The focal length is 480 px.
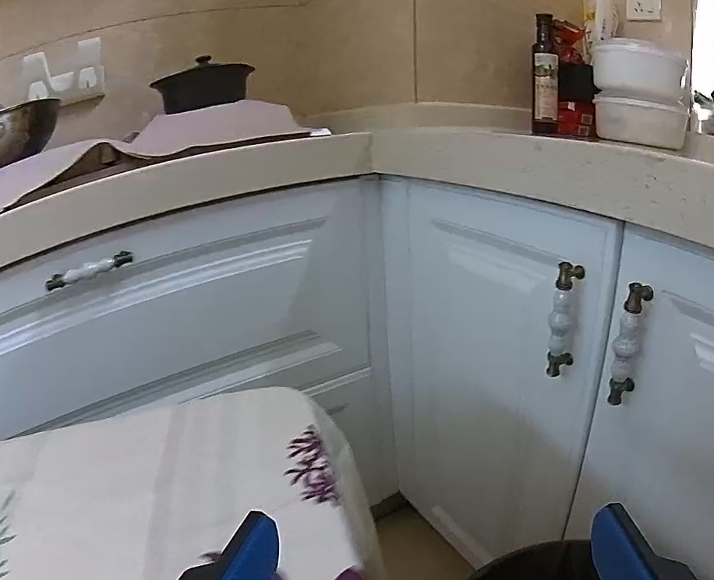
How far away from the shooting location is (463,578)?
0.728 metres

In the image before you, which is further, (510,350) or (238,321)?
(238,321)

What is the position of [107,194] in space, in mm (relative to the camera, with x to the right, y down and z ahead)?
(-296, -126, 506)

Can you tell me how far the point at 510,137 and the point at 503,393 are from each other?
1.002 feet

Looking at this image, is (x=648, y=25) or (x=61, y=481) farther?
(x=648, y=25)

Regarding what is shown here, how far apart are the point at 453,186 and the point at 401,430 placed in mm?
469

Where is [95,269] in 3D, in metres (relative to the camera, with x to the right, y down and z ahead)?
(-0.315, -0.039, 0.515)

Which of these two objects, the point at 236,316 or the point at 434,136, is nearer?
the point at 434,136

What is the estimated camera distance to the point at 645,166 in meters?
0.305

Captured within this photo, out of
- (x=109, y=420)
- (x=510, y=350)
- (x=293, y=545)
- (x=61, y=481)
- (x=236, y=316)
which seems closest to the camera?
(x=293, y=545)

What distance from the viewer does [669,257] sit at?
0.328 m

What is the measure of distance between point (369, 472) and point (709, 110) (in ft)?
3.156

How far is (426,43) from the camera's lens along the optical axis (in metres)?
0.736

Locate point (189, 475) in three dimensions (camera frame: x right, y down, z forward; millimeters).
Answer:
(-110, 111, 273)

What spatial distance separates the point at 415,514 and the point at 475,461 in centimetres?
34.9

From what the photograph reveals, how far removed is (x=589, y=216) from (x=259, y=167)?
0.396 metres

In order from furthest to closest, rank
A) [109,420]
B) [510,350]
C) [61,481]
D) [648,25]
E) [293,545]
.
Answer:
[648,25], [510,350], [109,420], [61,481], [293,545]

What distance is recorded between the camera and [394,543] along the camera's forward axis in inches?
33.20

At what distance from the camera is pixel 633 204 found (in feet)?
1.067

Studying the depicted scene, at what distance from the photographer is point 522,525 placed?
566 millimetres

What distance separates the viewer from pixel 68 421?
0.554 m

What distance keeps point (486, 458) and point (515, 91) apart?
2.235 ft

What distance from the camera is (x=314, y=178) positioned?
63.5 centimetres
